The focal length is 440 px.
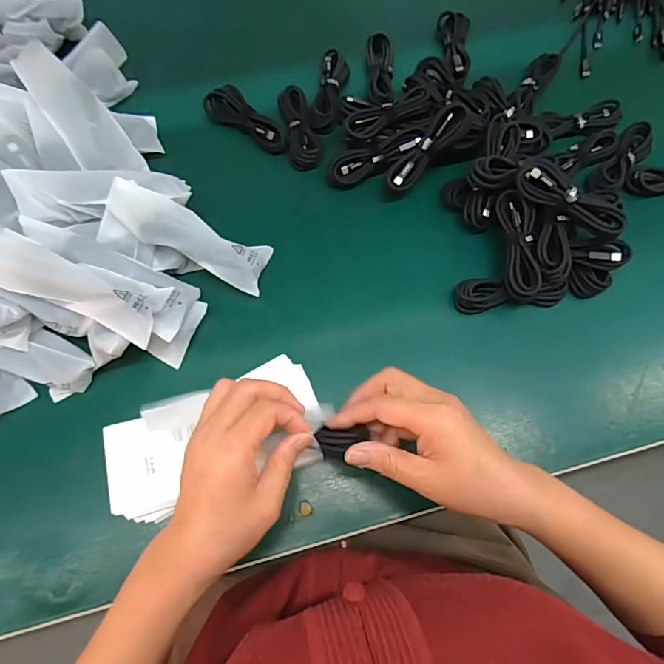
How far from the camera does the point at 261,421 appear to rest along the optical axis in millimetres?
288

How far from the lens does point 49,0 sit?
1.727 ft

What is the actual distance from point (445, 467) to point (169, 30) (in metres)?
0.623

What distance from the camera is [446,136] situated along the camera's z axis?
0.449 meters

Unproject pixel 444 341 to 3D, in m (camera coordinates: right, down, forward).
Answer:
(0.108, 0.010, 0.424)

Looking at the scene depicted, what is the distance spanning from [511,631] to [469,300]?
278mm

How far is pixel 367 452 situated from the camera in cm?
30.2

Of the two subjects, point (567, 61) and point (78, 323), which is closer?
point (78, 323)

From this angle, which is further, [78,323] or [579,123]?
[579,123]

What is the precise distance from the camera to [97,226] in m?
0.409

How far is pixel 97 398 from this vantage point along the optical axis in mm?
392

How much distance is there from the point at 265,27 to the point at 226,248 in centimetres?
38.2

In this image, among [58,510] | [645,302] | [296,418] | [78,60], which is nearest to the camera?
[296,418]

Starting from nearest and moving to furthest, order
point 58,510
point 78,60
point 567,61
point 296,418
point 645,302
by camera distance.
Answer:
point 296,418 < point 58,510 < point 645,302 < point 78,60 < point 567,61

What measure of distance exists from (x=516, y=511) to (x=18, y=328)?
1.369 feet

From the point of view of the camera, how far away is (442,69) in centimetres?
51.6

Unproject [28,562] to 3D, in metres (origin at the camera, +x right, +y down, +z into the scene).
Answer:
(-0.236, 0.179, 0.342)

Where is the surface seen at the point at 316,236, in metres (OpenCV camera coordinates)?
(-0.016, -0.099, 0.457)

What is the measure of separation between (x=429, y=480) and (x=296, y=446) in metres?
0.093

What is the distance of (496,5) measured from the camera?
611mm

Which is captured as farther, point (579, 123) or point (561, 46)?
point (561, 46)

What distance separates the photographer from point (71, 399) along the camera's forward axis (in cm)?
39.3

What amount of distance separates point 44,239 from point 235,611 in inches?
14.00
